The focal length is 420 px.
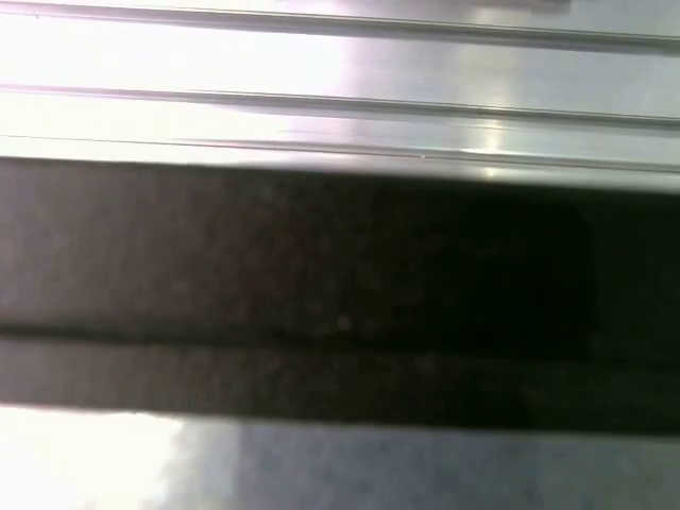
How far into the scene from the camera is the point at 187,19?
7.70 inches

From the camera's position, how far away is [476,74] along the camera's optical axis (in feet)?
0.650

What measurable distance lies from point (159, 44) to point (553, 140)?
19.2cm

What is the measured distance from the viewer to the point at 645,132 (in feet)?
0.660

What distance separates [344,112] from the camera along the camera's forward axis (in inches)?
7.82

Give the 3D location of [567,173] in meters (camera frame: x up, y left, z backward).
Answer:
(0.041, -0.111, -0.202)

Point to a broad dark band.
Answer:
(320, 244)

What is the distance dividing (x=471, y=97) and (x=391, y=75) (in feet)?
0.128

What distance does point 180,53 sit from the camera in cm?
19.6

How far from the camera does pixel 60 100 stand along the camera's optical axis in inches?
7.75

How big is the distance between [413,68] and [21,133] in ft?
0.616

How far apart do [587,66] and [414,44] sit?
83 mm

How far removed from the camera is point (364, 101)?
0.650ft

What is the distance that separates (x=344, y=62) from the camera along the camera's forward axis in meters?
0.197

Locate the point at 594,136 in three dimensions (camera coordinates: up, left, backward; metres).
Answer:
(0.059, -0.123, -0.201)
